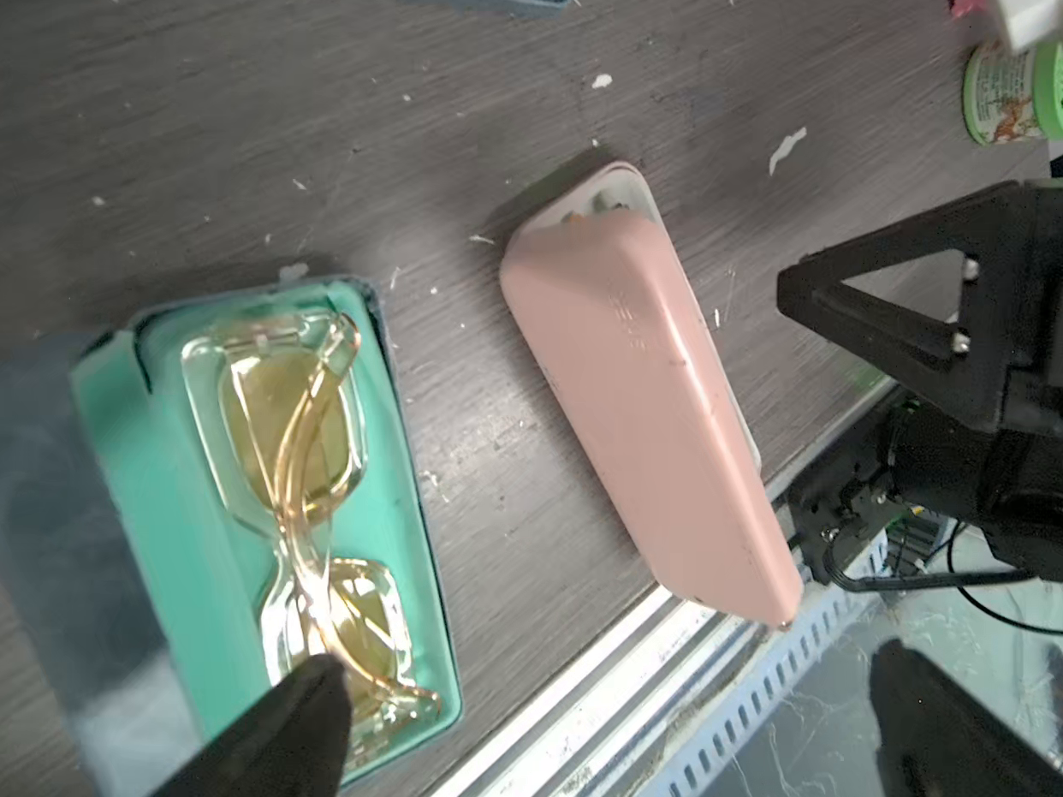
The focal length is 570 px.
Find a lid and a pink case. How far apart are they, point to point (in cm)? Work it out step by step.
Lid: pixel (1058, 93), depth: about 33.7 cm
Pink case: pixel (596, 286), depth: about 17.3 cm
Offset across the image: about 29.8 cm
Depth offset = 33.7 - 17.3 = 16.4 cm
Straight-line distance = sqrt(offset across the image^2 + depth offset^2) = sqrt(29.8^2 + 16.4^2) = 34.0 cm
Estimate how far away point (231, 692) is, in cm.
13.4
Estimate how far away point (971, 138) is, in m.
0.384
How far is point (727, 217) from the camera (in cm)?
27.9
